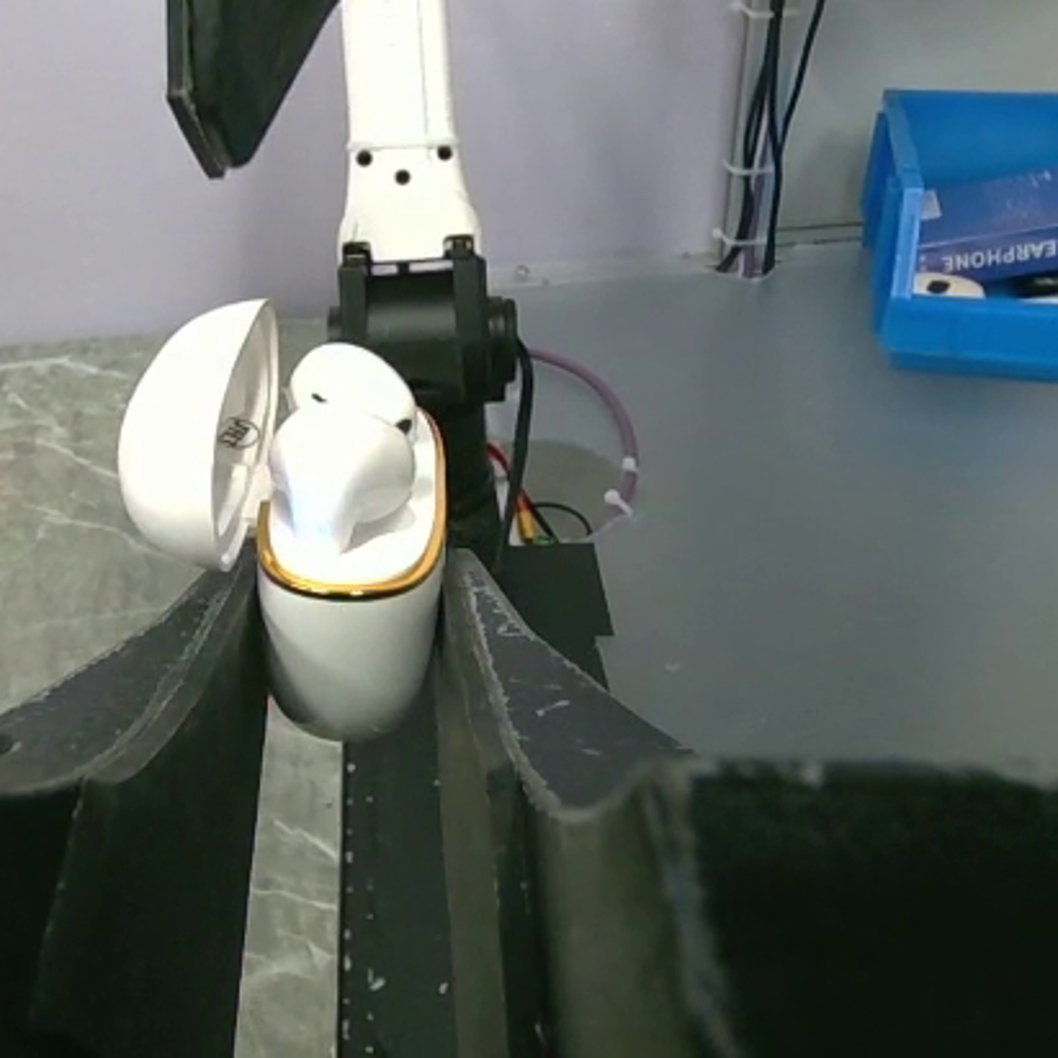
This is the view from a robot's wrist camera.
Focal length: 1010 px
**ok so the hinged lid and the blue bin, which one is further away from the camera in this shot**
It would be the blue bin.

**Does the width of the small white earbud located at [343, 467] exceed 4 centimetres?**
nope

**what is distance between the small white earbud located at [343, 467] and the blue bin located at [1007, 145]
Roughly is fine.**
I'd say 78 centimetres.

